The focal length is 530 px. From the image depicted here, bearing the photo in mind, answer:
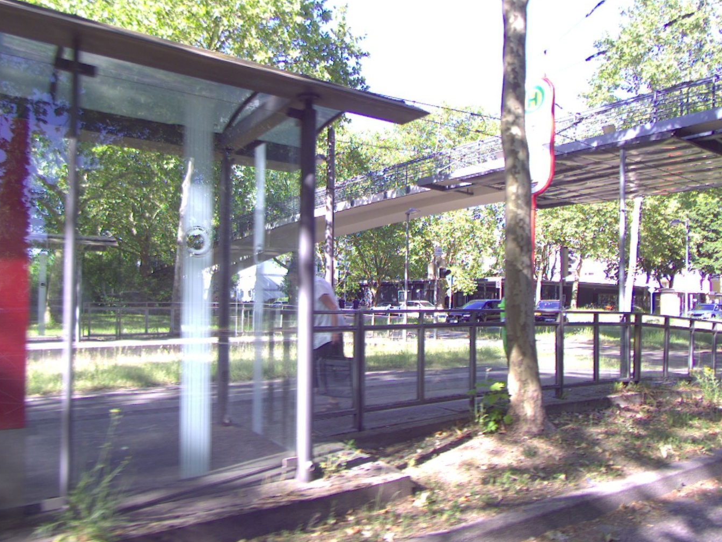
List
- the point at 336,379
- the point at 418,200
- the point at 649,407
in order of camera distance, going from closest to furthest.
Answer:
the point at 336,379 < the point at 649,407 < the point at 418,200

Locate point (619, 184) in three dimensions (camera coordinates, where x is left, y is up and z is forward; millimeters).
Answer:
(-3328, 1067, 7252)

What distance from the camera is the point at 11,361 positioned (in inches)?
96.5

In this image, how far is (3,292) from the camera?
8.12 feet

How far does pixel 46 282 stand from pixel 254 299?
5.32 feet

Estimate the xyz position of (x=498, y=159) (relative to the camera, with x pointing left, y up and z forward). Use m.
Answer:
(-1.29, 1.02, 5.20)

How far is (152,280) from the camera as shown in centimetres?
3648

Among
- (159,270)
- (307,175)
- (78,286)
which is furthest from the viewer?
(159,270)

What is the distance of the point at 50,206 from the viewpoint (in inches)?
96.3

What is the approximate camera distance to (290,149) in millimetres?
3355

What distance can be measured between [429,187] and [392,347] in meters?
8.75

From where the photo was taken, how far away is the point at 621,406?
21.1 feet

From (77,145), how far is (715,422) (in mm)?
6549

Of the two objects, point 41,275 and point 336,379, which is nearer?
point 41,275

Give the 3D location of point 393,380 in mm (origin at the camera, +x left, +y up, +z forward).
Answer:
(-385, -1307, 6563)

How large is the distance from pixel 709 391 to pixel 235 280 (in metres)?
45.1

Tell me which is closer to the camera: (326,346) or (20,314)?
(20,314)

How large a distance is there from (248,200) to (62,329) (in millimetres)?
1680

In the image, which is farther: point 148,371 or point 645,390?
point 148,371

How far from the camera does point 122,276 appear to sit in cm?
3503

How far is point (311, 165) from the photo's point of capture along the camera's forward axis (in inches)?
132

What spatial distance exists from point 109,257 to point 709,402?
148 ft

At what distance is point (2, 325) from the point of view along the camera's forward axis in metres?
2.45
